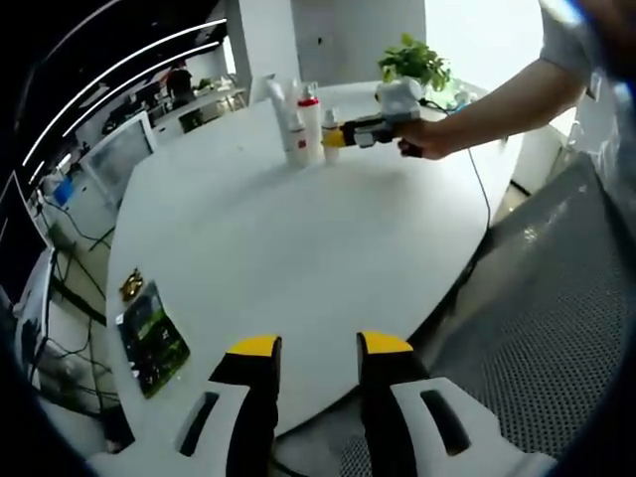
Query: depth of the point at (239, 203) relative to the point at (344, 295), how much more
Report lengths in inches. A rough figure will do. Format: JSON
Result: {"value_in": 5}
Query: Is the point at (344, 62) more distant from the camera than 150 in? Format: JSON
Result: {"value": false}
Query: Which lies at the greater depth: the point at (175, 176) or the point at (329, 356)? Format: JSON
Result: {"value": "point at (175, 176)"}
